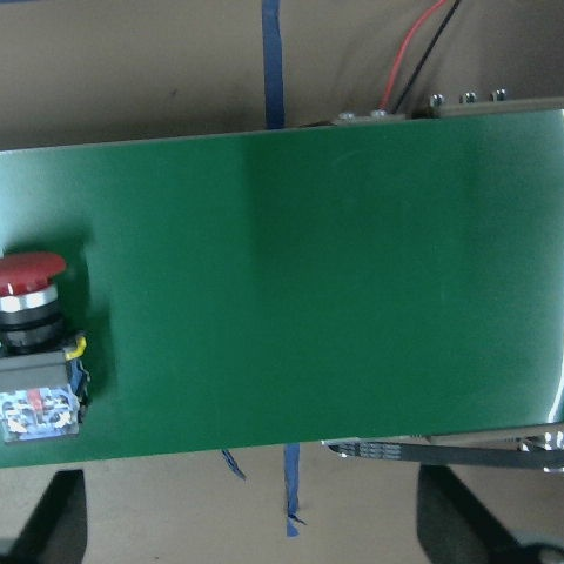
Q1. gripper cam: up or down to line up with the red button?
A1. Up.

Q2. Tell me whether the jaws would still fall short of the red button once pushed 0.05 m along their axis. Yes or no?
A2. Yes.

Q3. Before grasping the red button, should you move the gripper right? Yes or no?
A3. No.

